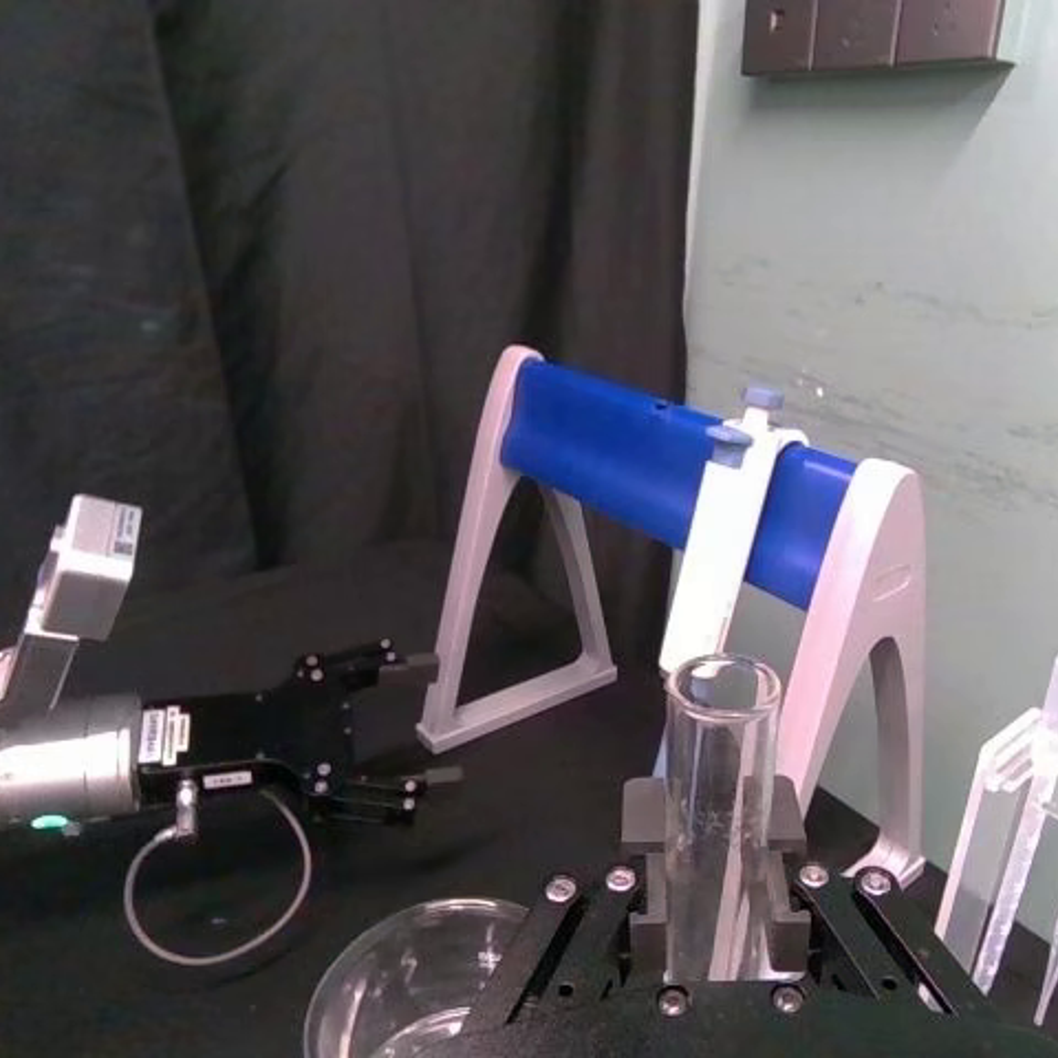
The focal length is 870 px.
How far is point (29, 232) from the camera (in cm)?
64.8
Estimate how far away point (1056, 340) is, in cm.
69.6
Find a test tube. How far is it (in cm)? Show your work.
Pixel: (724, 695)
Endpoints: (667, 816), (768, 820)
Span in the image = √((768 - 667)² + (820 - 816)²) = 101 px
Real span ≈ 1.6 cm
Distance = focal length · real span / span in the image = 870 · 1.6 / 101 = 13.8 cm
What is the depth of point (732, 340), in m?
0.982
